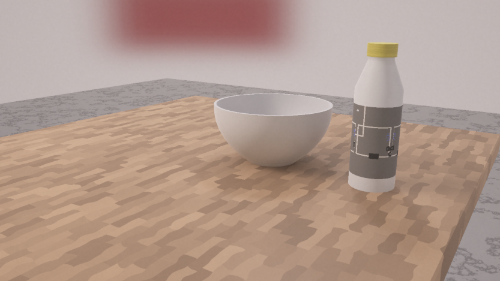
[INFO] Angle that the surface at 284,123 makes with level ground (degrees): 86
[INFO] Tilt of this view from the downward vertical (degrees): 75
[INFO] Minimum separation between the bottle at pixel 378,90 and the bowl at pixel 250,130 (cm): 3.9
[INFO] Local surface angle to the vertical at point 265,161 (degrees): 49
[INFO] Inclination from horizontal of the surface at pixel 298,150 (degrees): 54
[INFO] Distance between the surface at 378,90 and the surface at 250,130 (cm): 14.3
